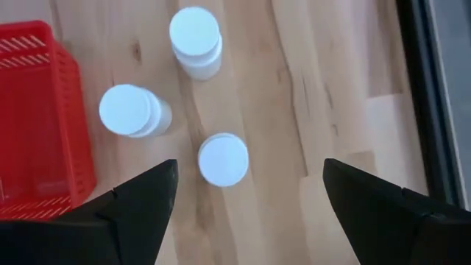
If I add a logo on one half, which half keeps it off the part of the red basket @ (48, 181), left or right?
right

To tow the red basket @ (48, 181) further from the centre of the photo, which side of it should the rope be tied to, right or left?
left

